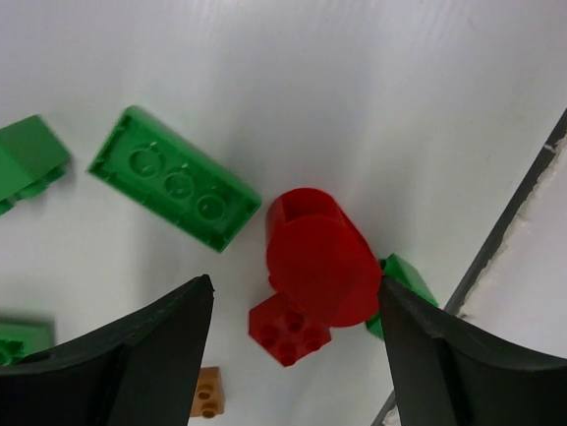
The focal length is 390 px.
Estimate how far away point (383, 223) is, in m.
0.19
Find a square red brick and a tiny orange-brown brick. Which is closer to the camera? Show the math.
Square red brick: at (288, 332), depth ~ 19.4 cm
Tiny orange-brown brick: at (206, 391), depth ~ 21.7 cm
Depths: 19.4 < 21.7
Closer to the camera: square red brick
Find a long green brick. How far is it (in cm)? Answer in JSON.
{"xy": [175, 179], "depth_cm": 16.1}
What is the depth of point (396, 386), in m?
0.12
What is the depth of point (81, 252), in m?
0.18
